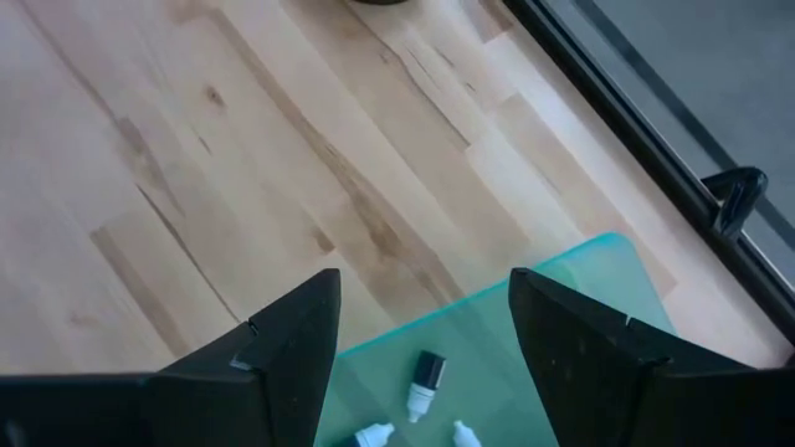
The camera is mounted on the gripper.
The white-capped vial near x=429, y=370 — depth?
A. 11.4 inches
B. 16.5 inches
C. 34.5 inches
D. 23.8 inches
Answer: A. 11.4 inches
How much do I need to move up or down, in my own frame, to center the gripper on the white-capped vial near x=429, y=370?
A. 5.8 inches up
B. 5.8 inches down
Answer: B. 5.8 inches down
